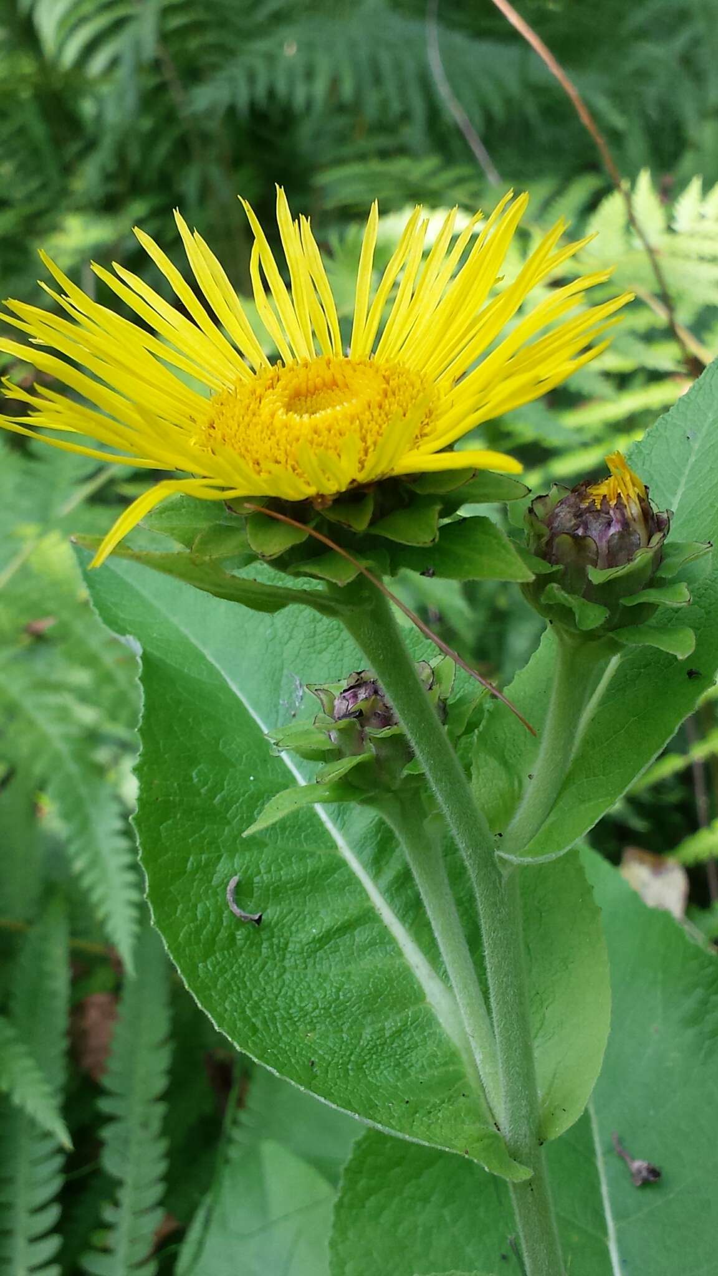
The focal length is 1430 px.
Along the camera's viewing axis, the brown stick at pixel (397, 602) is 157 millimetres out.
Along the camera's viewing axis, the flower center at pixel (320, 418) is 171 millimetres out.
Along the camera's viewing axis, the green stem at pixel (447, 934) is 200 millimetres out.
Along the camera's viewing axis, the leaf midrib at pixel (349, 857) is 228 millimetres out.
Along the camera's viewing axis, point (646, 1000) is 262 millimetres out.
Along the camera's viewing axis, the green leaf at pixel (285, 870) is 222 millimetres out.
